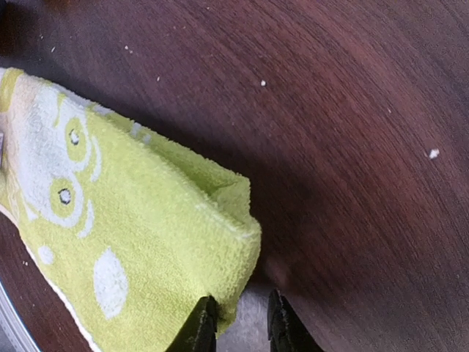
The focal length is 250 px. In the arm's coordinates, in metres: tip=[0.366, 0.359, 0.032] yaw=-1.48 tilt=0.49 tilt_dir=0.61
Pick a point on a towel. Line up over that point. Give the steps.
Towel: at (137, 227)
Where the gripper would land: (242, 307)
Offset right in the image ≈ -0.047 m
Offset up in the image ≈ 0.031 m
Image right, in the arm's axes = (cos(yaw), sin(yaw)) = (cos(-1.48), sin(-1.48)) = (0.091, -0.996)
Image up, in the arm's axes = (-sin(yaw), cos(yaw)) = (0.996, 0.091)
Move = offset right · image right + offset up · image up = -0.047 · (0.091, -0.996) + 0.031 · (0.996, 0.091) = (0.027, 0.050) m
Target = tip + move = (0.366, 0.359) + (0.027, 0.050) = (0.393, 0.409) m
Length of the move = √(0.027² + 0.050²) = 0.057 m
Lined up before moving (within 0.02 m)? 0.057 ≥ 0.02, so no
